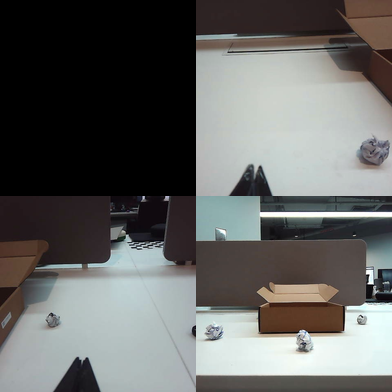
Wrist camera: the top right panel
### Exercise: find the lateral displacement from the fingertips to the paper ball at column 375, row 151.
right: 13.5 cm

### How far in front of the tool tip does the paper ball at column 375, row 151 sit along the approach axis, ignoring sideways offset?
~10.8 cm

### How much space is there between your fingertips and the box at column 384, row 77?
~35.3 cm

